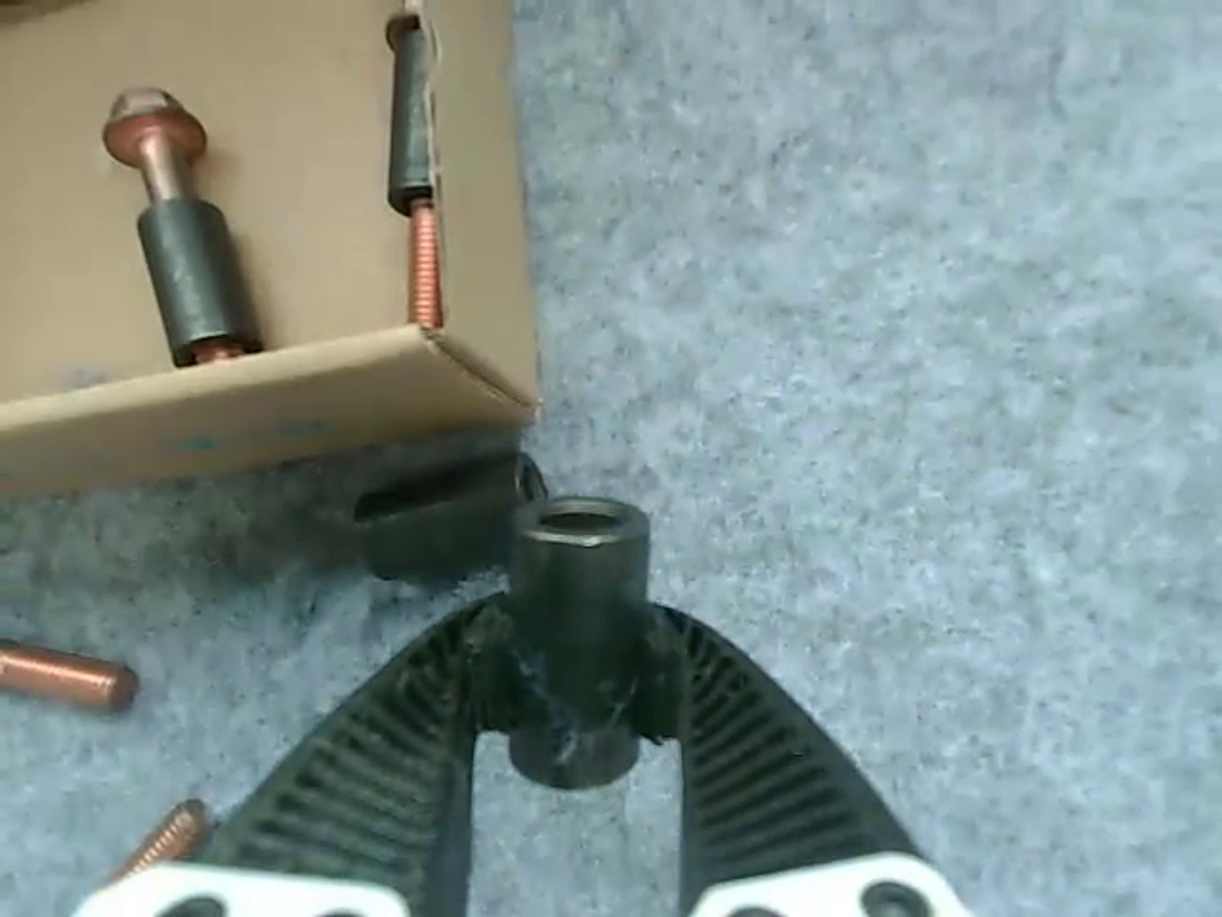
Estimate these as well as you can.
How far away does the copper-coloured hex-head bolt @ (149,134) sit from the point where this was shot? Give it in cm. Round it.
19 centimetres
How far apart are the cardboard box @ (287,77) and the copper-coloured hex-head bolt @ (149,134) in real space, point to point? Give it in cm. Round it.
3 centimetres
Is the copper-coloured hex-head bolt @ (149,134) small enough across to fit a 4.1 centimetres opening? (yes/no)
yes
